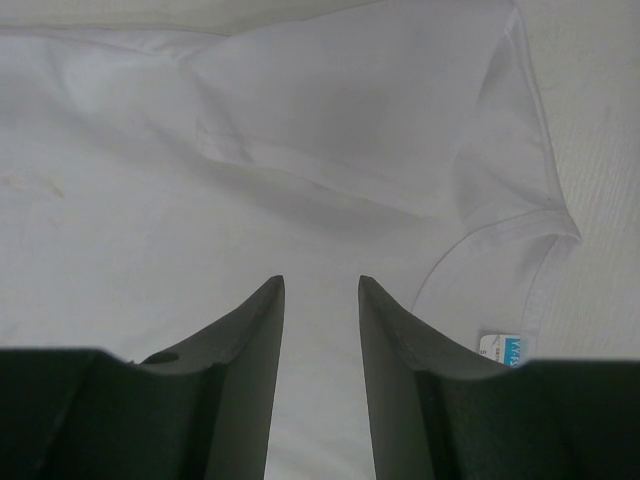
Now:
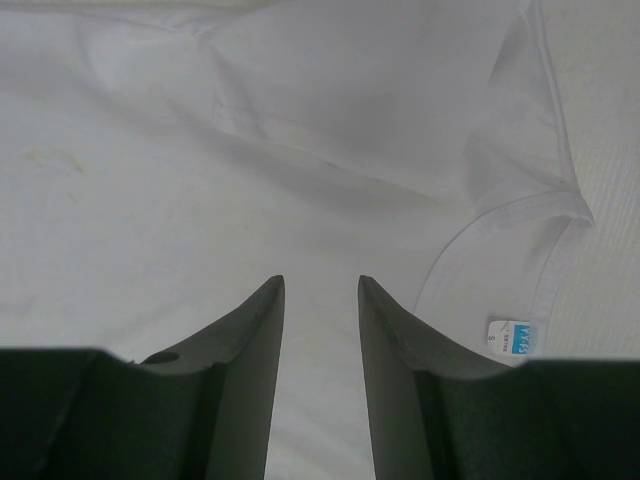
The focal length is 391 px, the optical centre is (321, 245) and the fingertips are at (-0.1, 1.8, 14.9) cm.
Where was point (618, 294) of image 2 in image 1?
[604, 306]
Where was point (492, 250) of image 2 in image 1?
[482, 267]
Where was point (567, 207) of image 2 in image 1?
[555, 226]
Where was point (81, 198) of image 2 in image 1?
[60, 222]
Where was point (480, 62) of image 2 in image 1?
[466, 83]
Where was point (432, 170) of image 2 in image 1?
[420, 190]
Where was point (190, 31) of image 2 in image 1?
[170, 55]
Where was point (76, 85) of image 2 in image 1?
[52, 110]
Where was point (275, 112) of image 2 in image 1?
[261, 136]
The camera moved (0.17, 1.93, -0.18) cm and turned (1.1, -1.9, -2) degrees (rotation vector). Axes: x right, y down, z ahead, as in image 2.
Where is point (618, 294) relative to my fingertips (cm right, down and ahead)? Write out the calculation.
In image 1: (604, 306)
Lens distortion: small
Without the rotation = (604, 306) rotated by (-1.1, 1.9, 2) degrees = (623, 326)
Shift in y = 326 − 294 = 32 px
Pixels from centre = 326 − 245 = 81 px
Depth = (focal length × move down − pixels from centre × move ahead) ÷ shift = (391 × 1.93 − 81 × (-0.18)) ÷ 32 = (754.63 − (-14.58)) ÷ 32 = 769.21 ÷ 32 = 24.0 cm
Right of the camera ≈ 18.5 cm
Down from the camera ≈ 3.1 cm
From the fingertips = (right, down, depth) − fingertips = (18.5, 3.1, 24.0) − (-0.1, 1.8, 14.9) = (18.6, 1.3, 9.1) cm
Between the fingers? no
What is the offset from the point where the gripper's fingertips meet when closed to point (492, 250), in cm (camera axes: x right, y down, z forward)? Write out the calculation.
In image 1: (482, 267)
Lens distortion: small
Without the rotation = (482, 267) rotated by (-1.1, 1.9, 2) degrees = (497, 281)
Shift in y = 281 − 250 = 31 px
Pixels from centre = 281 − 245 = 36 px
Depth = (focal length × move down − pixels from centre × move ahead) ÷ shift = (391 × 1.93 − 36 × (-0.18)) ÷ 31 = (754.63 − (-6.48)) ÷ 31 = 761.11 ÷ 31 = 24.6 cm
Right of the camera = (x − centre x) × depth ÷ focal length = (492 − 321) × 24.6 ÷ 391 = 10.8 cm
Down from the camera = (y − centre y) × depth ÷ focal length = (250 − 245) × 24.6 ÷ 391 = 0.3 cm
From the fingertips = (right, down, depth) − fingertips = (10.8, 0.3, 24.6) − (-0.1, 1.8, 14.9) = (10.9, -1.5, 9.7) cm
Between the fingers? no
